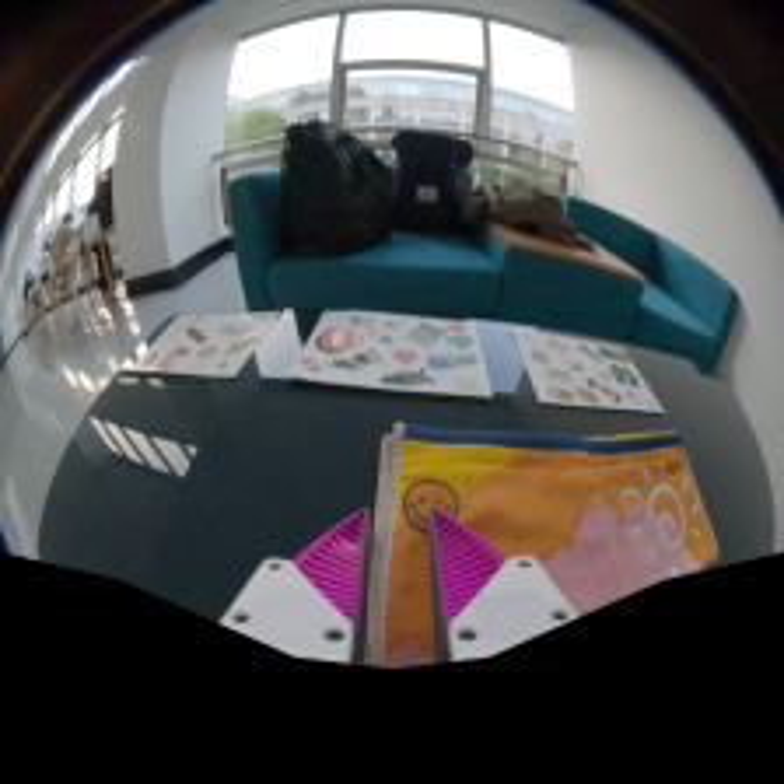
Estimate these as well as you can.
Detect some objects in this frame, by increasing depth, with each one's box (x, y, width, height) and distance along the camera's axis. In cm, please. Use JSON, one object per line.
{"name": "orange fabric pouch", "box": [368, 427, 350, 238], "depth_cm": 18.0}
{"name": "white sticker sheet", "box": [514, 329, 151, 84], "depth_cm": 33.2}
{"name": "white sticker sheet", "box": [290, 312, 204, 87], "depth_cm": 35.3}
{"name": "white sticker sheet", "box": [126, 312, 150, 66], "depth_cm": 36.2}
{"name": "black bag", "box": [280, 119, 112, 137], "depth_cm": 61.2}
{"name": "brown bag", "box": [462, 178, 133, 70], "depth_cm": 65.2}
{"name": "teal sofa", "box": [228, 172, 504, 199], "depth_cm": 68.0}
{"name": "black bag", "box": [392, 130, 80, 104], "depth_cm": 89.8}

